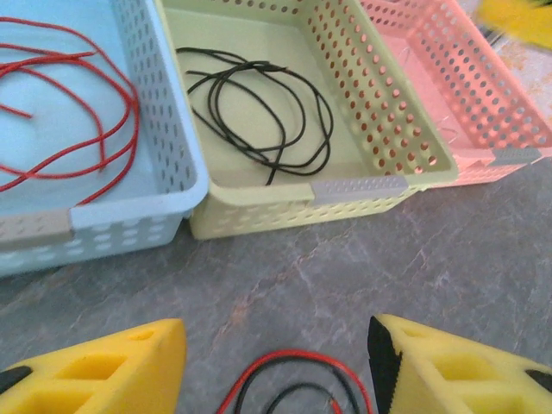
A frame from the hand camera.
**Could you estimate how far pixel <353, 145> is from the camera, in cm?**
Approximately 35.8 centimetres

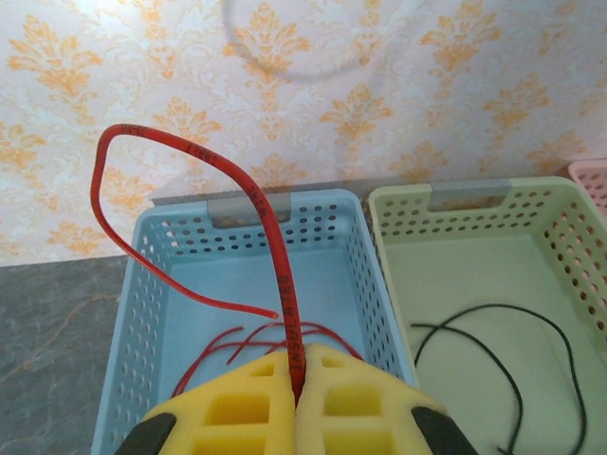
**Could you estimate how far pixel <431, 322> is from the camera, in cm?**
Approximately 36.3 centimetres

